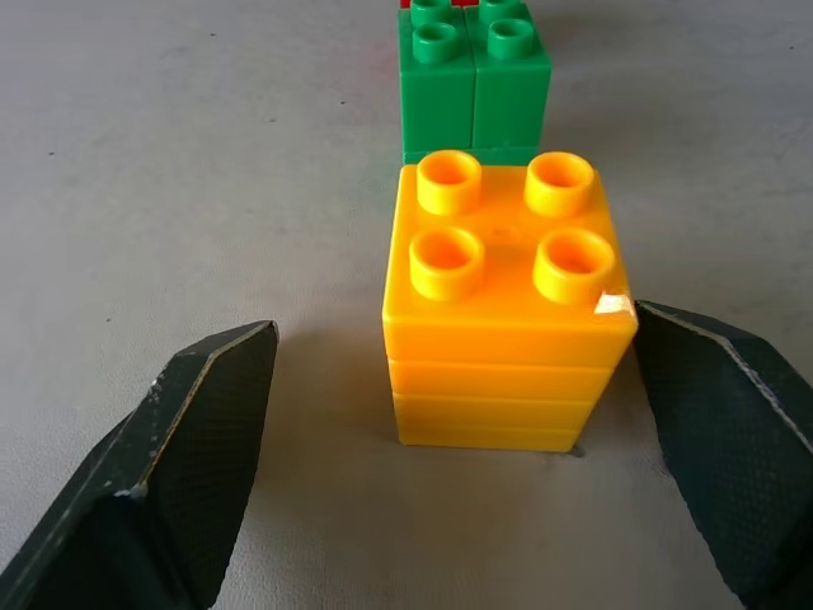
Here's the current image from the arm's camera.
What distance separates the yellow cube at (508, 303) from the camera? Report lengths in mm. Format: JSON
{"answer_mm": 67}
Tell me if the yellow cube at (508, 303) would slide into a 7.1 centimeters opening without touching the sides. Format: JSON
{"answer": true}
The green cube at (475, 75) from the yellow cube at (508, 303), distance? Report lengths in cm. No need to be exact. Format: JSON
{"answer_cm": 6}
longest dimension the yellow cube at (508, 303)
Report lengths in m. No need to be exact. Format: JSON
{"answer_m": 0.05}
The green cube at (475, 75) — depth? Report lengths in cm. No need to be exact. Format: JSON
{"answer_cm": 11}
